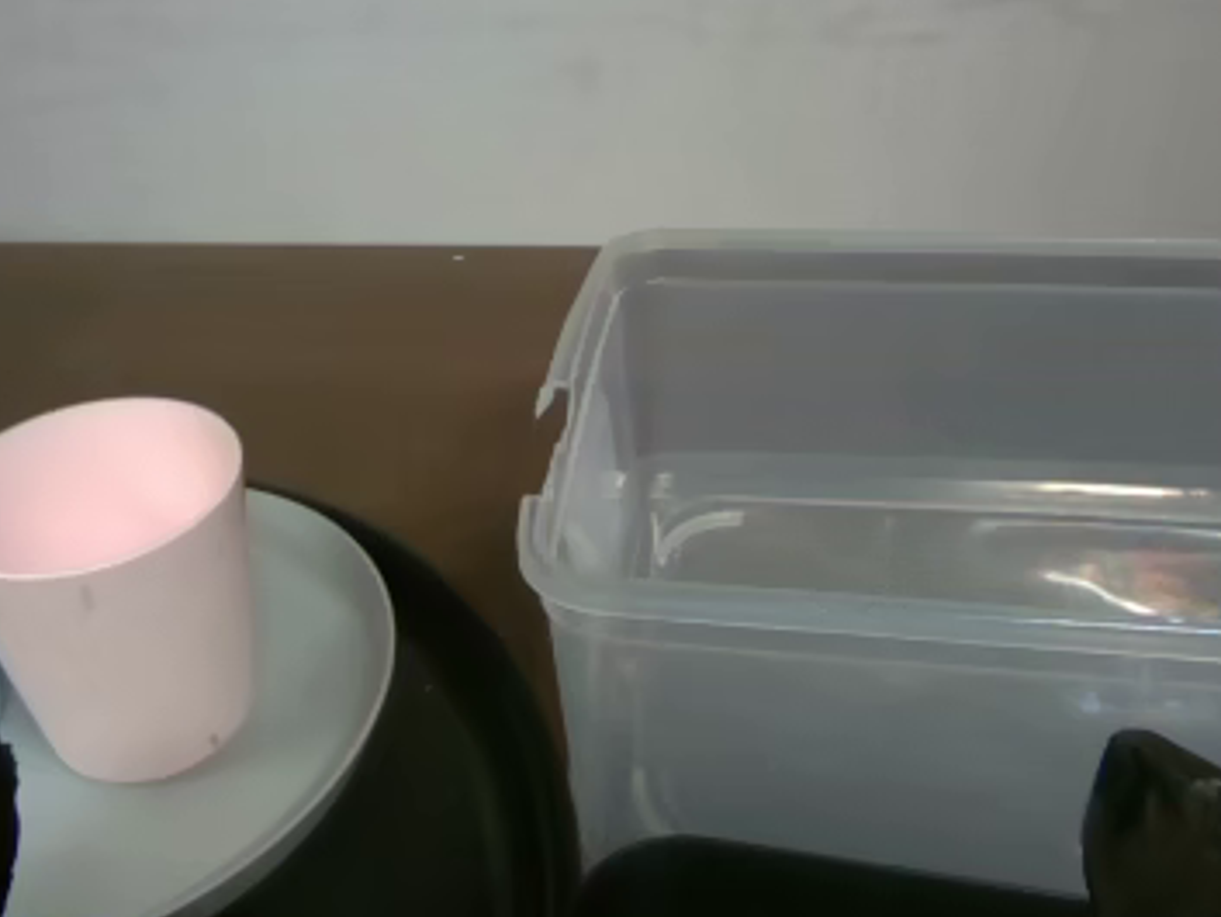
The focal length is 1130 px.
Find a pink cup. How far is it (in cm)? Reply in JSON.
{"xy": [88, 510], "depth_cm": 28.5}
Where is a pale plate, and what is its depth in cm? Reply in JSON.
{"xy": [133, 852], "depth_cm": 28.7}
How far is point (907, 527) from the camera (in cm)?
39.1
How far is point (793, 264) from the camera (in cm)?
36.1
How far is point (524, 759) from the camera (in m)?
0.30
